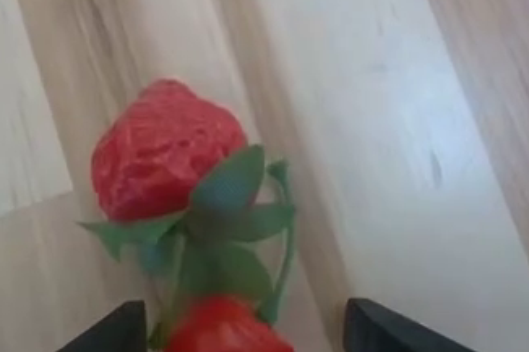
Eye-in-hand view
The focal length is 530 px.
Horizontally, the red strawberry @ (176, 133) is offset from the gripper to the left.
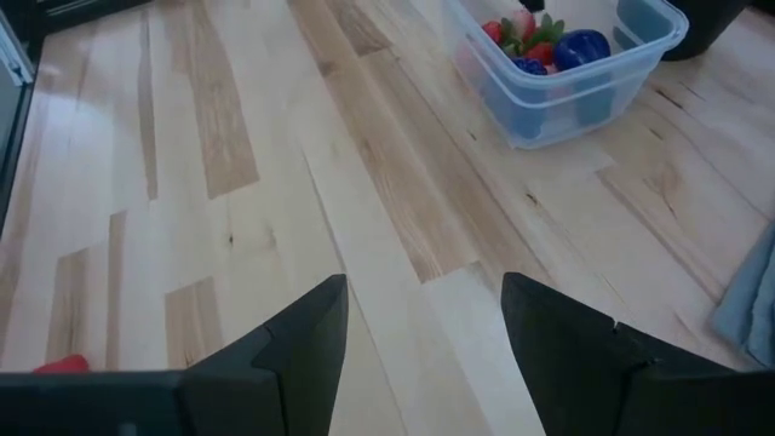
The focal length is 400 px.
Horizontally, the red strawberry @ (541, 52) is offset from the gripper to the right.
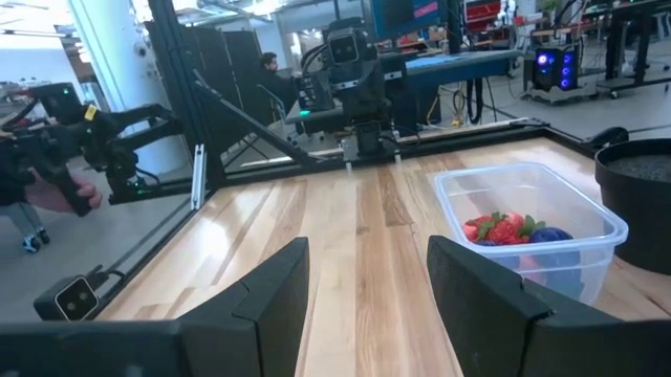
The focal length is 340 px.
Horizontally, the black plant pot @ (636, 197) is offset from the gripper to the right.
